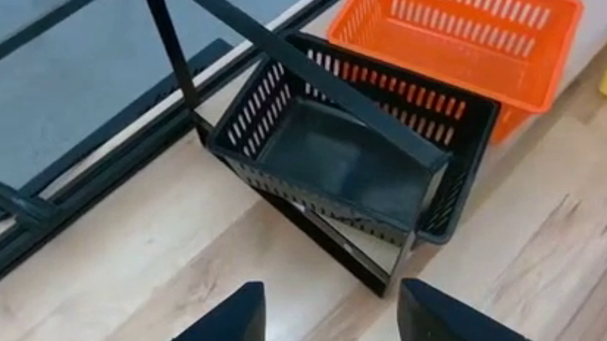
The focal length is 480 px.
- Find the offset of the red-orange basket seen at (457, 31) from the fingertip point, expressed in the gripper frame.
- 0.130 meters right; 0.068 meters up; 0.326 meters forward
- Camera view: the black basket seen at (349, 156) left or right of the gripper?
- right
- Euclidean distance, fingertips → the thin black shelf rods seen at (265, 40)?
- 0.149 meters
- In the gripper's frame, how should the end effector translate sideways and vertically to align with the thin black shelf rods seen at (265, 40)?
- 0.020 meters left; 0.058 meters up
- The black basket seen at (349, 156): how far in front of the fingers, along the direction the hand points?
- 0.249 meters
